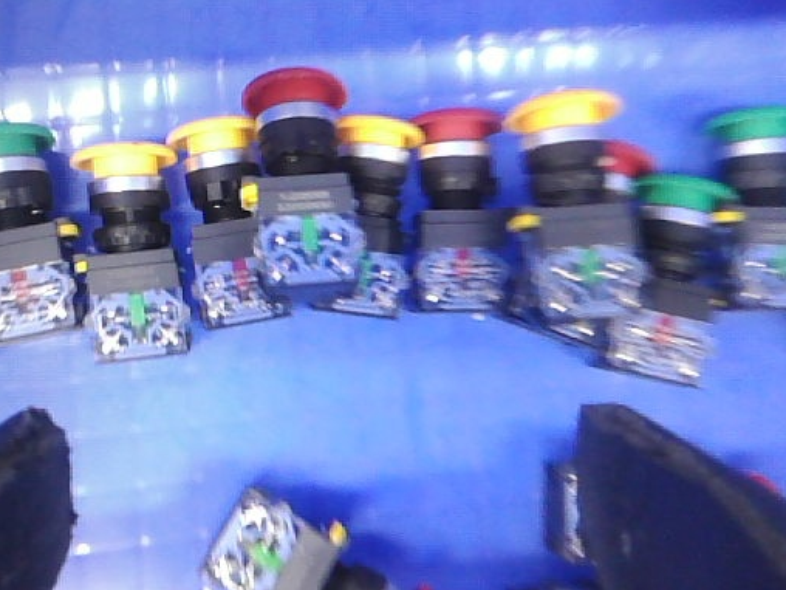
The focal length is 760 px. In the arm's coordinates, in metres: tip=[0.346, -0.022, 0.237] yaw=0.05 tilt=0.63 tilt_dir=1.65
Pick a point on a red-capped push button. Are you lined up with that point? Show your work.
Red-capped push button: at (317, 576)
Spot straight below the gripper: (309, 502)
Error right in the image ≈ 0.004 m
Error up in the image ≈ -0.024 m
Image right, in the arm's axes = (cos(yaw), sin(yaw)) = (cos(0.05), sin(0.05)) = (0.999, 0.050)
Image up, in the arm's axes = (-sin(yaw), cos(yaw)) = (-0.050, 0.999)
Move = error right * image right + error up * image up = 0.004 * (0.999, 0.050) + (-0.024) * (-0.050, 0.999) = (0.005, -0.024) m
Target = tip + move = (0.346, -0.022) + (0.005, -0.024) = (0.351, -0.046) m
Distance to move = sqrt(0.005^2 + (-0.024)^2) = 0.025 m
Lined up (within 0.02 m)? 0.025 >= 0.02, so no
